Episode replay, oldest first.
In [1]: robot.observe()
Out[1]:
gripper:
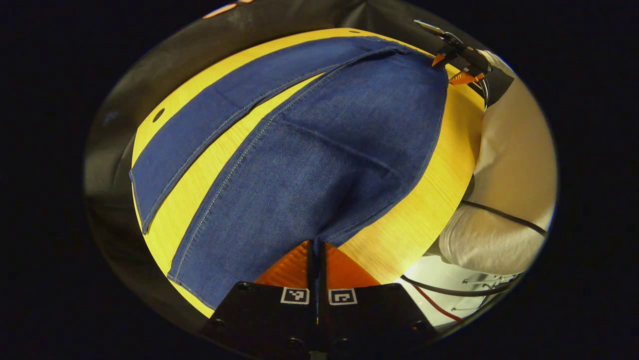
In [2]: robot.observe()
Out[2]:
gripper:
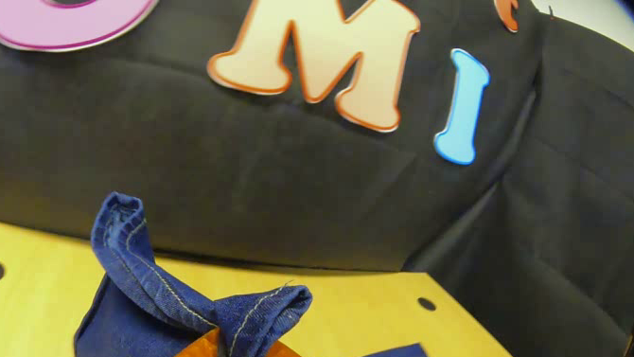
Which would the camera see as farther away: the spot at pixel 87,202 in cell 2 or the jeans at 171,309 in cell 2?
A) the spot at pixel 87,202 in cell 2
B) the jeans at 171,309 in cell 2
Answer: A) the spot at pixel 87,202 in cell 2
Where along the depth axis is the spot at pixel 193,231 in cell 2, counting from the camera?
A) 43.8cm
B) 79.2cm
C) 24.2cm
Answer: A) 43.8cm
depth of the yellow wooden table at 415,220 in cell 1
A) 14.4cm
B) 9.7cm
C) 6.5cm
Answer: A) 14.4cm
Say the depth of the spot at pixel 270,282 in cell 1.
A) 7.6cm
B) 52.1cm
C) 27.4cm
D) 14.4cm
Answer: A) 7.6cm
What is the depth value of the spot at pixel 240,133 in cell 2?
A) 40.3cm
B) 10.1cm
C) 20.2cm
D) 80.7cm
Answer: A) 40.3cm
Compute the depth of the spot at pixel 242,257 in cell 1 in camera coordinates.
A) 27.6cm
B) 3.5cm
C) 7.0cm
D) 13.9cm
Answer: D) 13.9cm
